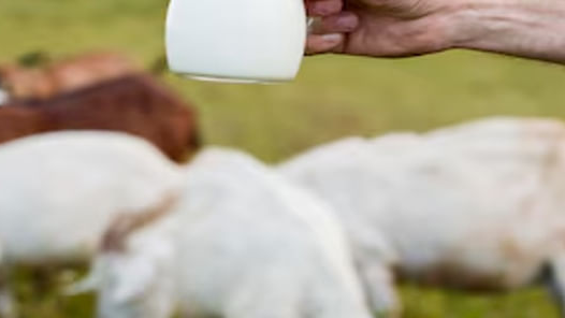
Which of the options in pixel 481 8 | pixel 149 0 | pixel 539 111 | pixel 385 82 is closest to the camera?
pixel 481 8

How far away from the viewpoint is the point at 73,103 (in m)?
9.19

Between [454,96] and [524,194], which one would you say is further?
[454,96]

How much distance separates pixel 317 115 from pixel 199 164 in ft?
36.7

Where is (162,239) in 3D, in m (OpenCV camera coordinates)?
(-0.54, 0.36, 6.87)

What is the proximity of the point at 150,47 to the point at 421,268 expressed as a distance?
58.2ft

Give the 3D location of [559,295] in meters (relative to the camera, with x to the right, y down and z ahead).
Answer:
(1.39, 0.69, 7.65)

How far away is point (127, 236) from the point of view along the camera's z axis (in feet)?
22.9

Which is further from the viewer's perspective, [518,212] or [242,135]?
[242,135]

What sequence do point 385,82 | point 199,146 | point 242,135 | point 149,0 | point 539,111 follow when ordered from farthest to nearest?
1. point 149,0
2. point 385,82
3. point 539,111
4. point 242,135
5. point 199,146

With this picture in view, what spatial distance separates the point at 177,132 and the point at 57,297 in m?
2.03

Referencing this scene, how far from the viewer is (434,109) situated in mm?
20743

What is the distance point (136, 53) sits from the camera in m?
23.9

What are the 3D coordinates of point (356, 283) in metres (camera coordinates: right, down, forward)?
(0.30, 0.50, 6.19)

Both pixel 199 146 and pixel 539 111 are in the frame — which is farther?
pixel 539 111

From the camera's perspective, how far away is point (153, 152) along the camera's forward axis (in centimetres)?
784

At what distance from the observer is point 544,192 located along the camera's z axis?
763 cm

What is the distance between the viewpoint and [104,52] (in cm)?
1344

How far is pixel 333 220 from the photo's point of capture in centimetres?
671

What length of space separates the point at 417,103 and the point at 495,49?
60.3ft

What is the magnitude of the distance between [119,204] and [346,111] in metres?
11.6

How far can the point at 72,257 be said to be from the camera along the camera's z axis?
7.50m

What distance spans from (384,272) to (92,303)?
157 centimetres
